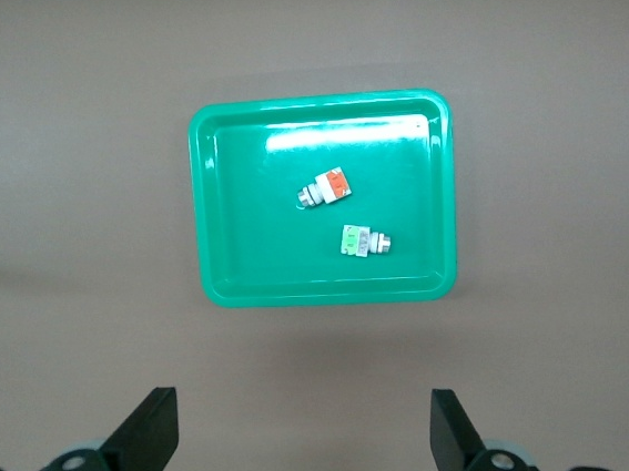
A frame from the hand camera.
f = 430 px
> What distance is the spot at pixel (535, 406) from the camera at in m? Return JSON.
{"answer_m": 0.567}
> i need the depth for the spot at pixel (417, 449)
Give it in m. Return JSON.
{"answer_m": 0.593}
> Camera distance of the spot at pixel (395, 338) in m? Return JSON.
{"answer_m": 0.581}
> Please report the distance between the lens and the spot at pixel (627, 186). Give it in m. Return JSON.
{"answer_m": 0.524}
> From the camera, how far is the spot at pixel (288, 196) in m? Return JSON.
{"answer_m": 0.579}
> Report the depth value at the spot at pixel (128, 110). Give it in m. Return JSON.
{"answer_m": 0.594}
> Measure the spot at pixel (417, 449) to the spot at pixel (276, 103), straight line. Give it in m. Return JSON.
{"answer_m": 0.507}
